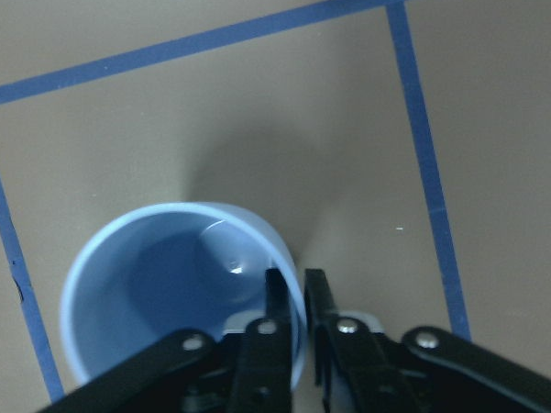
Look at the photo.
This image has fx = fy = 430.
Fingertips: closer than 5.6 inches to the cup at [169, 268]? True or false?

True.

